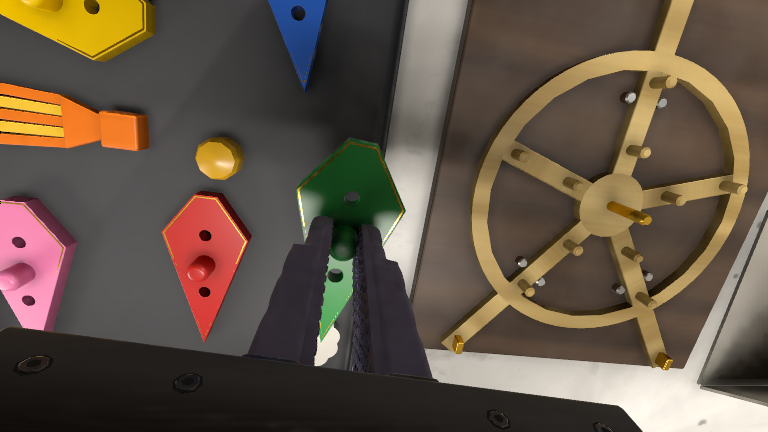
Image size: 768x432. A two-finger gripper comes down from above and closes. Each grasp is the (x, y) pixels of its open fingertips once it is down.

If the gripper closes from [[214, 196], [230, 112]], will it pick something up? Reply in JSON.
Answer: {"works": true}

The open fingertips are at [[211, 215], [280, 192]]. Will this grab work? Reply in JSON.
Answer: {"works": false, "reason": "misses"}

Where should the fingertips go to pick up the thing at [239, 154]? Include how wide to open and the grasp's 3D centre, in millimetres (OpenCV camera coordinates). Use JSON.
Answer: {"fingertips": [[204, 123], [242, 187]], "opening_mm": 51, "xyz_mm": [-116, -43, 265]}

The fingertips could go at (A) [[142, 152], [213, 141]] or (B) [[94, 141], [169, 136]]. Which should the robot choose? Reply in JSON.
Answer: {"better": "B", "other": "finger_hits_object"}

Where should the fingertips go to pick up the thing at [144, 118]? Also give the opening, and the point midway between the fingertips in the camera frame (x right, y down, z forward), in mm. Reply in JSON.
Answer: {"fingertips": [[94, 127], [164, 132]], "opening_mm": 46, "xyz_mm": [-178, -60, 255]}

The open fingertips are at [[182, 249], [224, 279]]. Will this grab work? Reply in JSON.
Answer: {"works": true}

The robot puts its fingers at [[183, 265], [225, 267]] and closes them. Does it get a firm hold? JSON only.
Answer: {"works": true}

